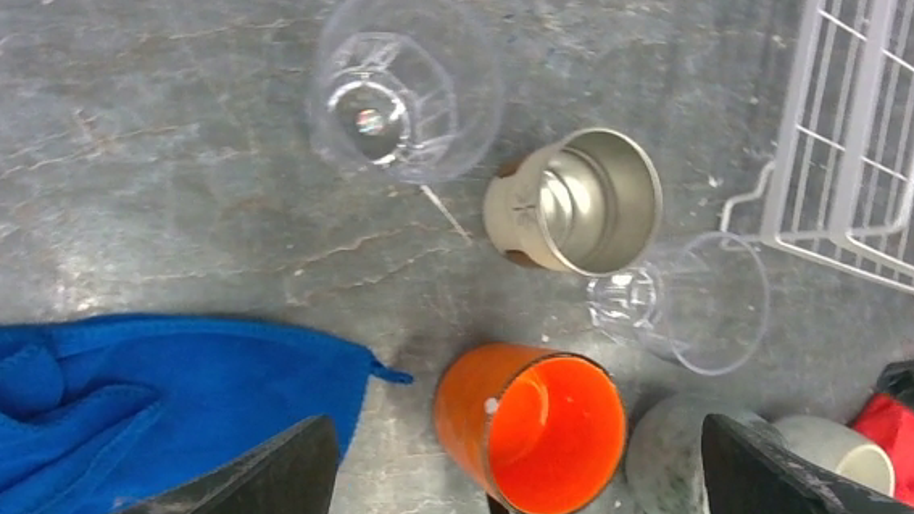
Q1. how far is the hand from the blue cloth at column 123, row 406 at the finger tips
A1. roughly 24.2 cm

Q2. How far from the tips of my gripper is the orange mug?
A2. roughly 25.7 cm

